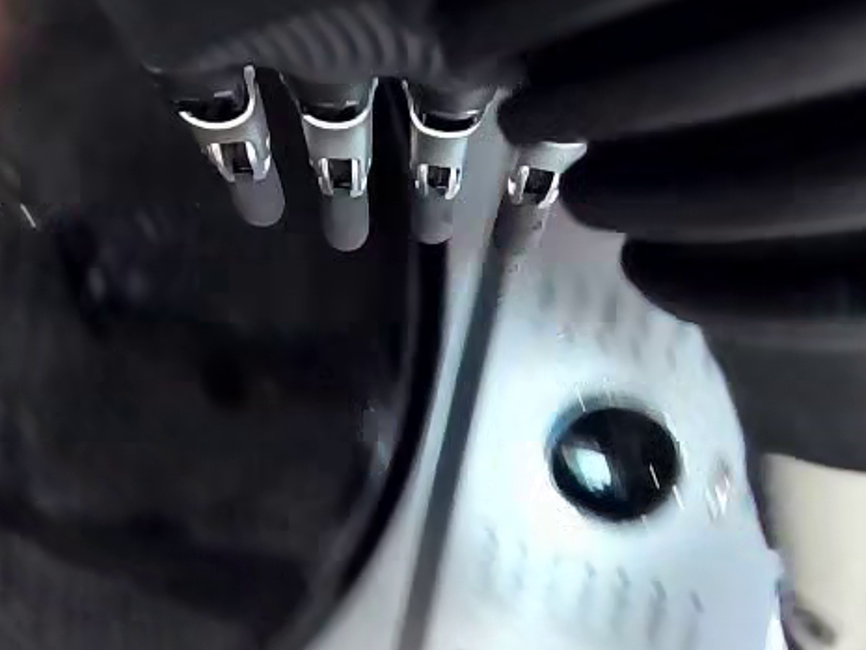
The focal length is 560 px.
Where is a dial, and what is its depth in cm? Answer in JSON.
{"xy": [613, 460], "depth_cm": 19.5}
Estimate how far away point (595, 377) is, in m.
0.198
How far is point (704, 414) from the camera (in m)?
0.188
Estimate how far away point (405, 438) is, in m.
0.229
